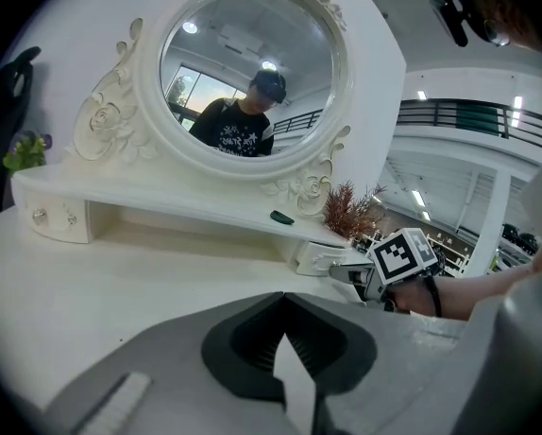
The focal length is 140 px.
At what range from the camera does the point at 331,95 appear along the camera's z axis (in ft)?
1.060

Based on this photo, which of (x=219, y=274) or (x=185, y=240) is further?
(x=185, y=240)

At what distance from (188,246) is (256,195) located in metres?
0.184

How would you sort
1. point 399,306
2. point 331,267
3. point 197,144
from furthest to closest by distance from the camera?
point 331,267 > point 197,144 > point 399,306

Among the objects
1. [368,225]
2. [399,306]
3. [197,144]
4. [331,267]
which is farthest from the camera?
[368,225]

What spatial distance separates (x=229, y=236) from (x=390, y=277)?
315 mm

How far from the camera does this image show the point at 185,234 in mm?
271

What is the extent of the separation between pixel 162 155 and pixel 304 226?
0.340 m

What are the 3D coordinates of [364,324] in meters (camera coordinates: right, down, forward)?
(0.045, 0.053, 0.052)

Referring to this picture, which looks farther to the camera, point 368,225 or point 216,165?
point 368,225

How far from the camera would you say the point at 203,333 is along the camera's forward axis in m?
0.051

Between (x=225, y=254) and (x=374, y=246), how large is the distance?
26.6cm

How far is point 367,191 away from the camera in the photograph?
0.558 m

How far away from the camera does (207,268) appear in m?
0.218

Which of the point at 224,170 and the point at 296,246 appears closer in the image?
the point at 224,170

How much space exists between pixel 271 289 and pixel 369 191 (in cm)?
61.5

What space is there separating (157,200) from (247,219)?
0.471ft

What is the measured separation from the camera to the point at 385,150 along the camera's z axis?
531 millimetres

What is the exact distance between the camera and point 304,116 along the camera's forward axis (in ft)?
1.088

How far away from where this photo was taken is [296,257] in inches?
12.43

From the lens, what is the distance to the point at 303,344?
7.4cm

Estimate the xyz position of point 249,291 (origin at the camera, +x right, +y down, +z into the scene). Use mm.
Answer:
(-34, 115, 205)

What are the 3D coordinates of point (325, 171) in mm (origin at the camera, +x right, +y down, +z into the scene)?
(158, -136, 391)
